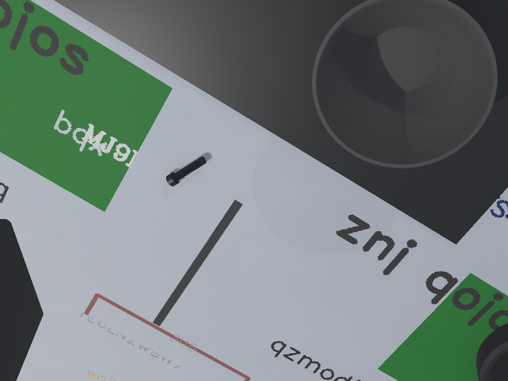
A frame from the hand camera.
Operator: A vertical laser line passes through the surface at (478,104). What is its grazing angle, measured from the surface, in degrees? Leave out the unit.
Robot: 21
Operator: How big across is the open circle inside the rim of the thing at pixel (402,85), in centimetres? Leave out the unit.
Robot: 10.0
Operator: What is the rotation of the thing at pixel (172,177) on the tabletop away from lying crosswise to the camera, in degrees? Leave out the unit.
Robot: 37
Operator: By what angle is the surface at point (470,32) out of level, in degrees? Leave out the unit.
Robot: 67
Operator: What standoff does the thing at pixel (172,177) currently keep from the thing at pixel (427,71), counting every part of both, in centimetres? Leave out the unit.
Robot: 11.3
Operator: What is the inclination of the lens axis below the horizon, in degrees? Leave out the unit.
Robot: 60
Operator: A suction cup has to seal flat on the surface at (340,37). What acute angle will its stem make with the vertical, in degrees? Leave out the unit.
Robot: 64
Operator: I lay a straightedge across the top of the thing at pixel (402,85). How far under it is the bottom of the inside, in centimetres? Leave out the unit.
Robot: 5.0
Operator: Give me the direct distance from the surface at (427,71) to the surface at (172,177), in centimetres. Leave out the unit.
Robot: 19.6
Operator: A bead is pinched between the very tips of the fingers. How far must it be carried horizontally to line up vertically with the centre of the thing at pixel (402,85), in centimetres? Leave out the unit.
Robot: 6.6
